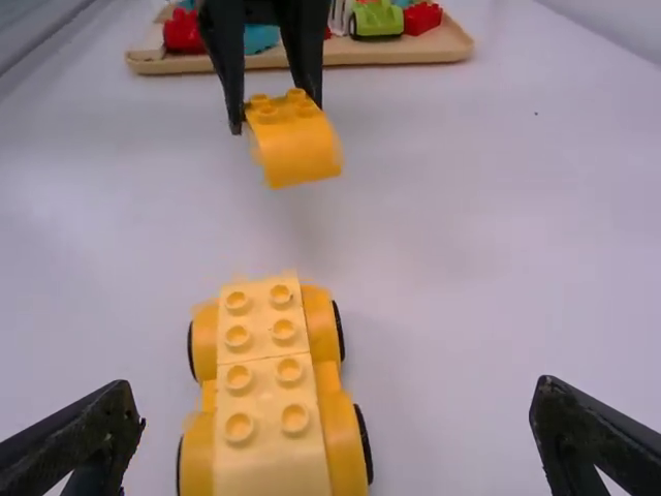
Tell me if the tool tip is pointed at the held block at x=294, y=145 with no more than 28 mm of miss.
[a] No [b] Yes
=> [a]
Camera view: the car at x=272, y=393 left or right of the gripper?
[a] right [b] left
=> [b]
Along the gripper's pointing direction, would the car at x=272, y=393 lie beyond a 54 mm advance?
[a] No [b] Yes
=> [a]
